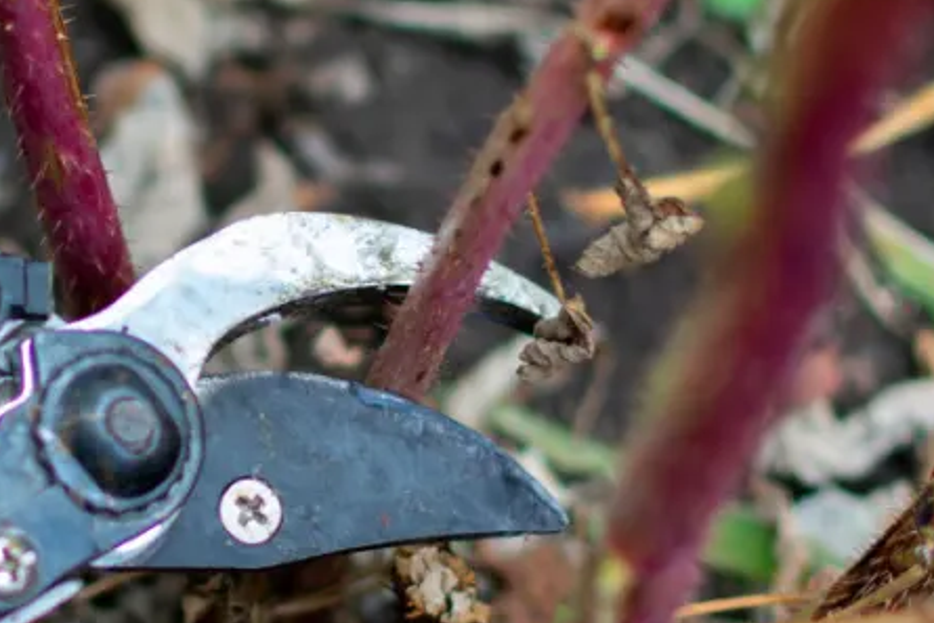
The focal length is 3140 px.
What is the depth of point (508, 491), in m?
0.394
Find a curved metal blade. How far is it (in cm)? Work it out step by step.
Position in the image: (288, 282)
Edges: (70, 328), (548, 294)
Size in the image = √((548 - 70)² + (328 - 294)²) = 479 px
True size ≈ 6.1 cm
Depth = focal length × true size / size in the image = 3140 × 6.1 / 479 = 40.0 cm
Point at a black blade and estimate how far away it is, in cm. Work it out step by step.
Position in the image: (336, 477)
Edges: (101, 565), (559, 506)
Size in the image = √((559 - 101)² + (565 - 506)²) = 462 px
True size ≈ 5.8 cm
Depth = focal length × true size / size in the image = 3140 × 5.8 / 462 = 39.4 cm
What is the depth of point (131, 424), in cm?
38.2
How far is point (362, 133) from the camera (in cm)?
56.8
